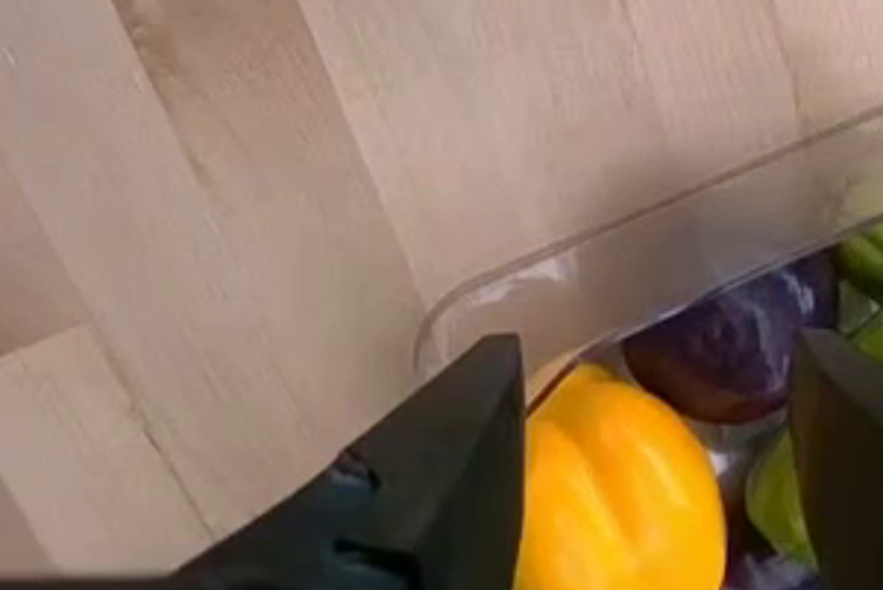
Operator: Picture a shutter sliding up over the image from the bottom. Which gets covered first: the purple eggplant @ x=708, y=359 or the yellow pepper @ x=623, y=521?
Robot: the yellow pepper
Operator: In pixel coordinates with the origin at the top-left and y increasing downward, which has the larger y value: the yellow pepper @ x=623, y=521 or the purple eggplant?
Robot: the yellow pepper
Operator: Suppose a camera move to centre the purple eggplant is too small. Which side of centre will the purple eggplant still be on, left or right?
Robot: right
